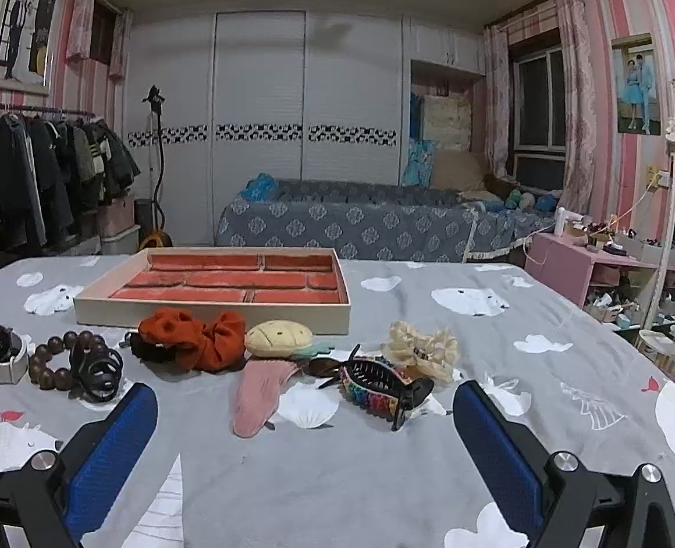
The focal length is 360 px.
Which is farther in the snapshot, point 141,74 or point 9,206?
point 141,74

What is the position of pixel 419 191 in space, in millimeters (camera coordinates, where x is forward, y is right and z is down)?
(3396, 806, -801)

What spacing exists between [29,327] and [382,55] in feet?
12.490

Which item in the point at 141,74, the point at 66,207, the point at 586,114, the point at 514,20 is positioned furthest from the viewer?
the point at 141,74

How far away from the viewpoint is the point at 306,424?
0.241 m

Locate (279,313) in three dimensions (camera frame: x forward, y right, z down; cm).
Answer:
(36.5, -6.0, 4.1)

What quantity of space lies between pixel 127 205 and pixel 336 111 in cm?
220.3

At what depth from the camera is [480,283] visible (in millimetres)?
545

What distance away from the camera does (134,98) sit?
3005 mm

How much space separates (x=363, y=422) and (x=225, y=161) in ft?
11.695

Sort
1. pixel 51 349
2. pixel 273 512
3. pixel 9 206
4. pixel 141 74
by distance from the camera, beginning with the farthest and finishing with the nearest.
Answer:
pixel 141 74 > pixel 9 206 > pixel 51 349 > pixel 273 512

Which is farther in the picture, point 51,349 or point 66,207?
point 66,207

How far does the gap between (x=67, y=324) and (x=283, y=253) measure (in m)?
0.355

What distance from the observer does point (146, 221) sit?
10.032 feet

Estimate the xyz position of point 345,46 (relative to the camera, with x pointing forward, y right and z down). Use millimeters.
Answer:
(3144, 135, -2321)

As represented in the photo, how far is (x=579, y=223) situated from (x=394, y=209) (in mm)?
1135

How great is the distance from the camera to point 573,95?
1.921 m

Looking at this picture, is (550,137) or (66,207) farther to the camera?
(550,137)

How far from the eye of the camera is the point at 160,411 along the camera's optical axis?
235 mm

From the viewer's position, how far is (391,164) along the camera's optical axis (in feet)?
11.792

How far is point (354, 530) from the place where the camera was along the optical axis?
0.155 metres

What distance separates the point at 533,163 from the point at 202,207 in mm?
3339

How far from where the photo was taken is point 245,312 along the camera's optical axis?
1.184 feet
